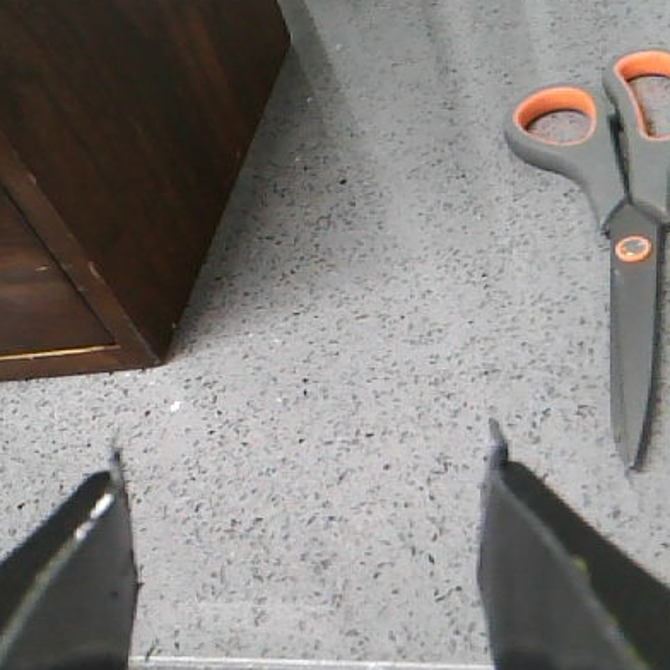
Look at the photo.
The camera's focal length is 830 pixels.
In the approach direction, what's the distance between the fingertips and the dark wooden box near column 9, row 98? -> about 16.4 centimeters
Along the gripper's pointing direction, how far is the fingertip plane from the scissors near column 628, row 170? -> about 20.7 centimeters
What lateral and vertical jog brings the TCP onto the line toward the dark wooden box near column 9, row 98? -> left by 8.7 centimeters, up by 3.8 centimeters
